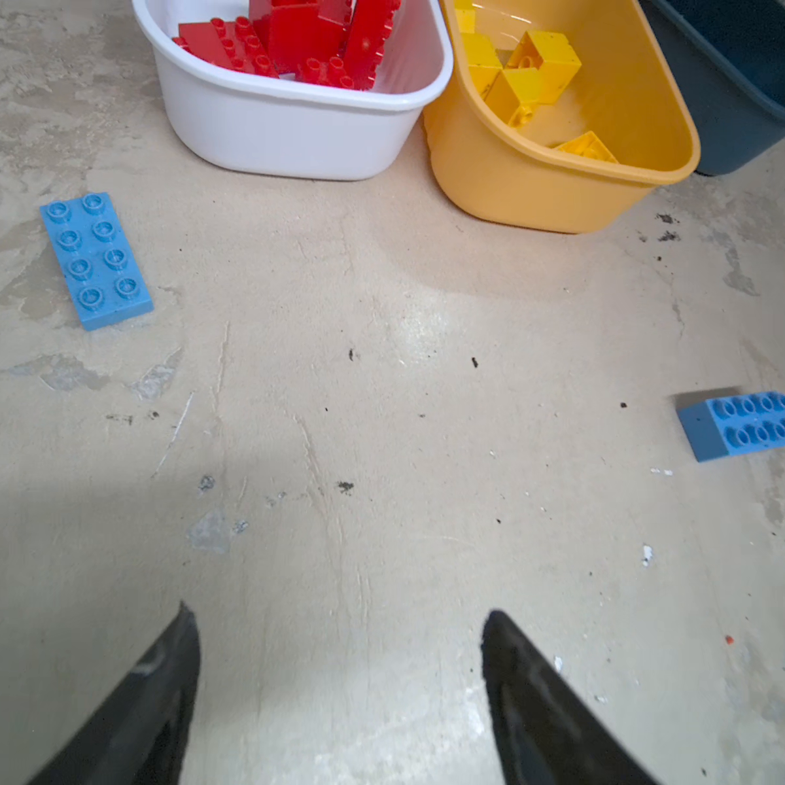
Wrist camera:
Would pushing the thicker blue brick at column 741, row 424 to the left, as seen from the camera, move it toward the flat blue lego at column 95, row 260?
yes

Suppose the thicker blue brick at column 741, row 424 gets towed away from the flat blue lego at column 95, row 260. Which side of the thicker blue brick at column 741, row 424 is at the front, right or left?
right

If you crop this photo from the bottom edge upward, is the thicker blue brick at column 741, row 424 the last of the two to be cut away, compared with the flat blue lego at column 95, row 260?
no

